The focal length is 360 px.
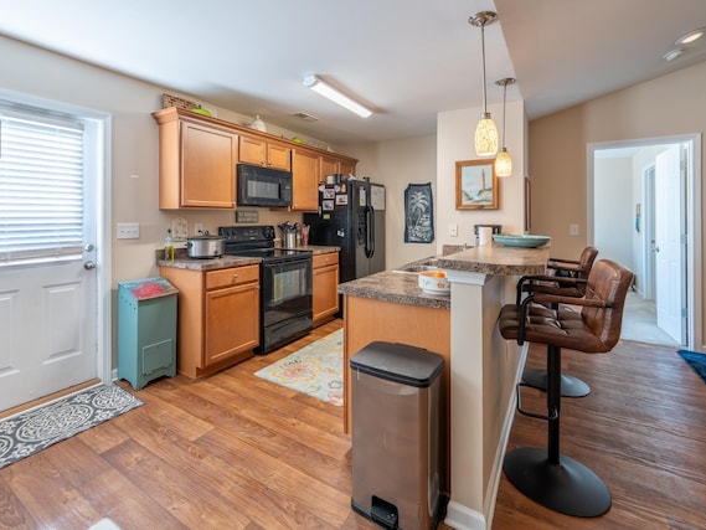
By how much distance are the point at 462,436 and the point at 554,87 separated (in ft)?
11.0

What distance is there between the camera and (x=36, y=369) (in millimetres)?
2383

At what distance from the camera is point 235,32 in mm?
2174

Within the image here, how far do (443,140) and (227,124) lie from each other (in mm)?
2235

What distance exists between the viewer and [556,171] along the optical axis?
431cm

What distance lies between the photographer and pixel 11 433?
2.04 metres

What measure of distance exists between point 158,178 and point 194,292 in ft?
3.50

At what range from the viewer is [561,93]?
11.9 feet

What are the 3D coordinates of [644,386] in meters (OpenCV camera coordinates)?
(2.23, 0.93, 2.83)

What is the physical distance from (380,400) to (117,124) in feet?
9.27

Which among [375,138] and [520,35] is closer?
[520,35]

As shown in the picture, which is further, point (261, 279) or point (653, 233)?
point (653, 233)

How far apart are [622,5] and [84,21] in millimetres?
3155

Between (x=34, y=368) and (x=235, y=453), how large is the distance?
1654mm

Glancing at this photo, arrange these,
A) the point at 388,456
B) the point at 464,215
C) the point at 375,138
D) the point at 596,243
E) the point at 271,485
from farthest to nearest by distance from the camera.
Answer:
the point at 596,243
the point at 375,138
the point at 464,215
the point at 271,485
the point at 388,456

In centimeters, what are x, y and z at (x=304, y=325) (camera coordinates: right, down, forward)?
(-53, 66, 384)

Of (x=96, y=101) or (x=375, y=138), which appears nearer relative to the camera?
(x=96, y=101)

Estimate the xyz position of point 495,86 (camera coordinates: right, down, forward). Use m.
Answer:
(1.24, -1.57, 3.18)

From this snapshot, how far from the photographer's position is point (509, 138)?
3.58 metres

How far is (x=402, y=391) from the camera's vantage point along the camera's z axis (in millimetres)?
1378

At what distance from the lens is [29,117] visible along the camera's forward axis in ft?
7.50

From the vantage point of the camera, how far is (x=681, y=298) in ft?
12.2

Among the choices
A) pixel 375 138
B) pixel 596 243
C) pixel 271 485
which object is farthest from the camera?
pixel 596 243
